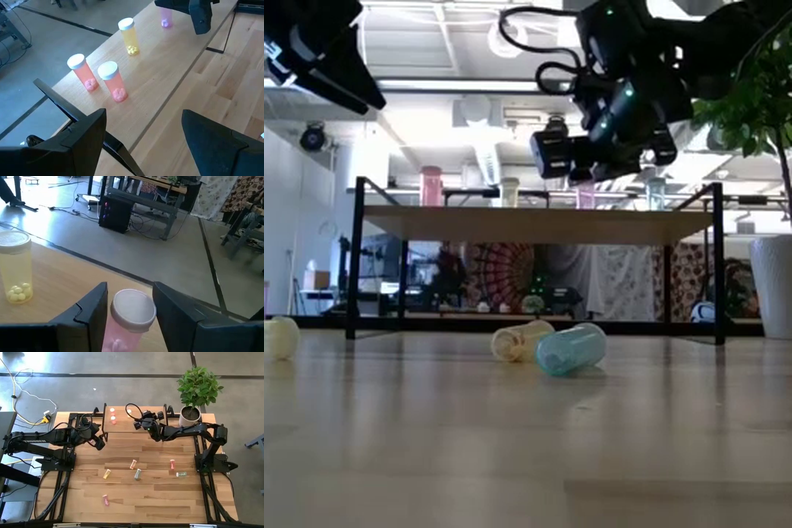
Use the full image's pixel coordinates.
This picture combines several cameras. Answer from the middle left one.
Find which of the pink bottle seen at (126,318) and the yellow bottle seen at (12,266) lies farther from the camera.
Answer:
I'd go with the yellow bottle.
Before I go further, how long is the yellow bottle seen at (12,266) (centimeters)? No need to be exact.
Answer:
That's around 6 cm.
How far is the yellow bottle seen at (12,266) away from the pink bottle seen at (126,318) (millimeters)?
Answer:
approx 99 mm
